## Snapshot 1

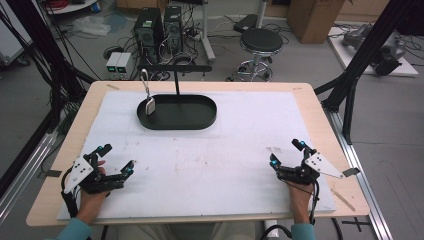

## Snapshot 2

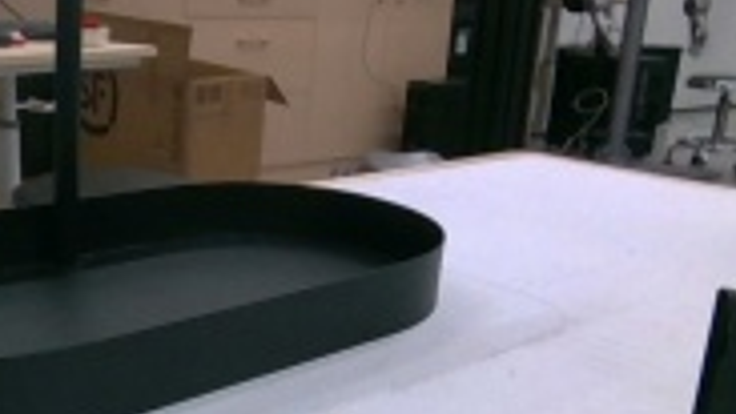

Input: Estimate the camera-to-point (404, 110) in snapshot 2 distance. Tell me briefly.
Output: Depth: 3.60 metres.
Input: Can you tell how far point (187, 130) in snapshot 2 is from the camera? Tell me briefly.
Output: Close to 2.26 metres.
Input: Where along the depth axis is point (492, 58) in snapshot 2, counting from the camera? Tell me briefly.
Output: Depth: 1.58 metres.
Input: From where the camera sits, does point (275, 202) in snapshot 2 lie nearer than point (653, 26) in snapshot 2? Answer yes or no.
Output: yes
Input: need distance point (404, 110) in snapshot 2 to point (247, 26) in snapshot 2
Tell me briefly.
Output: I get 0.85 metres.
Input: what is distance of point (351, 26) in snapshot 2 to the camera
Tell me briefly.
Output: It's 3.31 metres away.
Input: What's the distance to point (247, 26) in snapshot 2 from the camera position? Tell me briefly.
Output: 2.97 metres.
